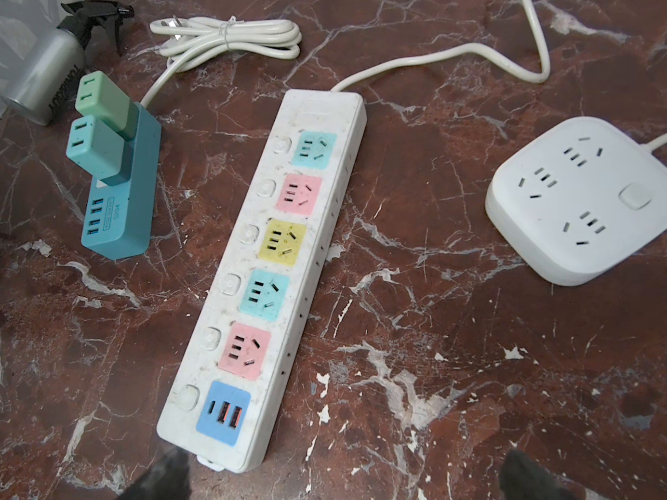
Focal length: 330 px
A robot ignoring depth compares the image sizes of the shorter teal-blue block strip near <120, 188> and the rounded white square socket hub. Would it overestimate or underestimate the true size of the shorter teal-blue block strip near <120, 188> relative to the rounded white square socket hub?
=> Underestimate
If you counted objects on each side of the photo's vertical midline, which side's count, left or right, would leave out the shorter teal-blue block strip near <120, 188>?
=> Right
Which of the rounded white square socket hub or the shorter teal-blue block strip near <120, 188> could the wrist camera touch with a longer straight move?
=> The shorter teal-blue block strip
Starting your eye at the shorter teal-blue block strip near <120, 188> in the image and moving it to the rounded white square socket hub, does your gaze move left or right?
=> Right
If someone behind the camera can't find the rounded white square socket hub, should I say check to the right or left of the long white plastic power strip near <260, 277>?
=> Right
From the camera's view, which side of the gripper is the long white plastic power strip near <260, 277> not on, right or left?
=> Right
